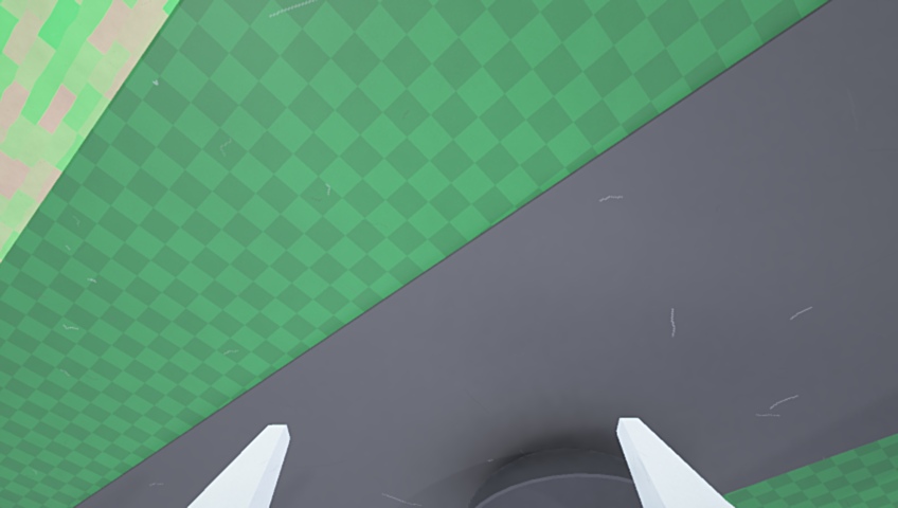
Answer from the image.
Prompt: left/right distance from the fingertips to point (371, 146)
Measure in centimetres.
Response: left 3.5 centimetres

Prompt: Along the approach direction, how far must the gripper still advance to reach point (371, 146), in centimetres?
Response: about 10.5 centimetres

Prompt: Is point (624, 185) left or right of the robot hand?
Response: right

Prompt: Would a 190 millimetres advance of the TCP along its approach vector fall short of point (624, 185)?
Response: nope

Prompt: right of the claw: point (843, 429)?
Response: yep

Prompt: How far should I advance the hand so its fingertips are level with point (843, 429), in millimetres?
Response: about 105 millimetres

